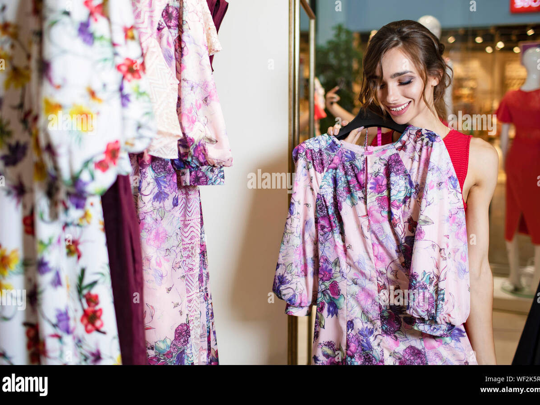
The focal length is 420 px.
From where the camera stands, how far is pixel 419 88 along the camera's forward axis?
4.07ft

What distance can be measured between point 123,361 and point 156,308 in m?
0.18

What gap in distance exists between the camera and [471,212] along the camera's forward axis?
128 centimetres

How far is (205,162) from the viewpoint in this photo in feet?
3.31

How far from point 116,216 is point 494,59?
9.05ft

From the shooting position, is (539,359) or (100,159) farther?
(539,359)

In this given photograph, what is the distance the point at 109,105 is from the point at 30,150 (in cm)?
18

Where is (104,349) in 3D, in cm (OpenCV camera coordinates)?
(-29, 25, 72)

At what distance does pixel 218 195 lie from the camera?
1.66m

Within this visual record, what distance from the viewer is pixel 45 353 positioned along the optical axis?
2.27 ft

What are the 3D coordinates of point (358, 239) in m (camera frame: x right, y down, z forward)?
(0.25, 0.10, 1.18)

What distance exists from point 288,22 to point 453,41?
145 cm

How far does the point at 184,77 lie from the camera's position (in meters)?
0.99

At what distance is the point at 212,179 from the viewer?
1.15 m

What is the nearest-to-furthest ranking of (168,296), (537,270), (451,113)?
(168,296) < (451,113) < (537,270)

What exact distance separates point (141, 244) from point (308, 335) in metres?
1.06

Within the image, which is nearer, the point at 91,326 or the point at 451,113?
the point at 91,326

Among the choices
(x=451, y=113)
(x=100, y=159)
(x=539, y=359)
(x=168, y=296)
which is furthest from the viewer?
(x=451, y=113)

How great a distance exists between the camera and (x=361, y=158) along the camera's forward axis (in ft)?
3.96

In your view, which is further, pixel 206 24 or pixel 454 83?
pixel 454 83

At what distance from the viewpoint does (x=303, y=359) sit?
1.79 meters

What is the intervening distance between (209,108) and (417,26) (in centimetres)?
67

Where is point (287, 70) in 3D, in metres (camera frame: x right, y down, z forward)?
(0.06, -0.50, 1.57)
